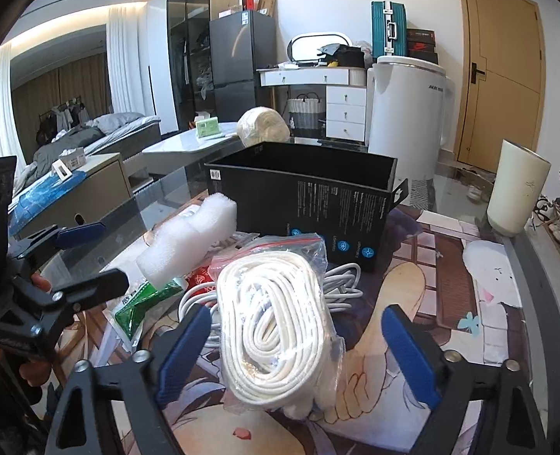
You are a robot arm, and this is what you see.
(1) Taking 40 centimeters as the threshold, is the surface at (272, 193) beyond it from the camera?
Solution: no
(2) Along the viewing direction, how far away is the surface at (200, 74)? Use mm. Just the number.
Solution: 2339
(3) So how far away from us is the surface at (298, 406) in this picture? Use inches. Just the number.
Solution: 3.5
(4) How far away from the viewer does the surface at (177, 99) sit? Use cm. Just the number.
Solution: 265.9
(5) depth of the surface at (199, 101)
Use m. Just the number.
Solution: 2.531
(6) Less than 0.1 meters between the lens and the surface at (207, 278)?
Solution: no
